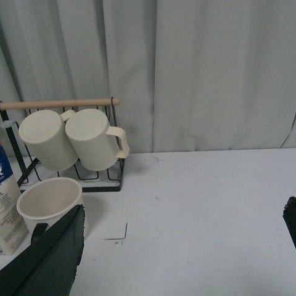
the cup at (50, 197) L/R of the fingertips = Left
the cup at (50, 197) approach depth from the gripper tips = 9.7 inches
